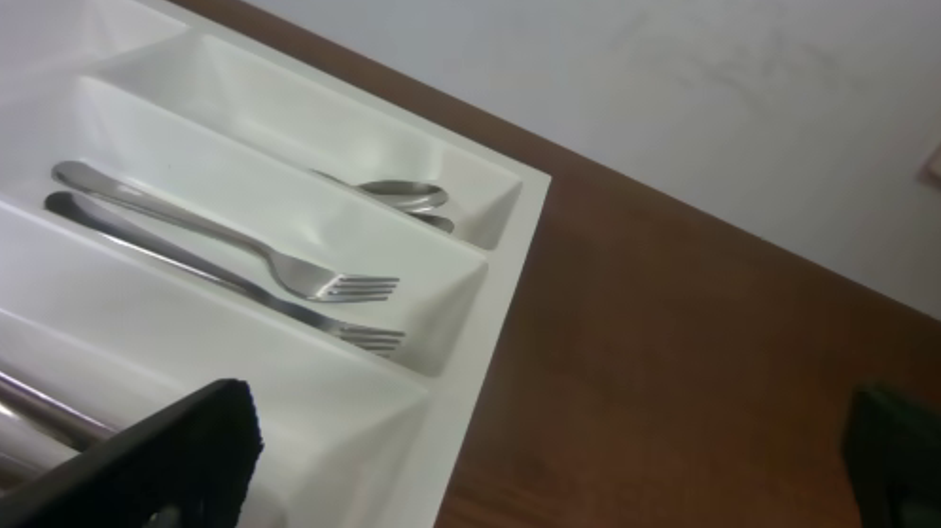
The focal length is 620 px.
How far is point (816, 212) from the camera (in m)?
0.629
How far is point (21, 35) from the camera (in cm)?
37.4
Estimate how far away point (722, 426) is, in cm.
37.2
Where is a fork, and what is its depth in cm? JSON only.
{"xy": [315, 282], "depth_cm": 32.7}
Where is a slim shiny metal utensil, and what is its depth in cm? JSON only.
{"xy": [71, 426], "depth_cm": 22.3}
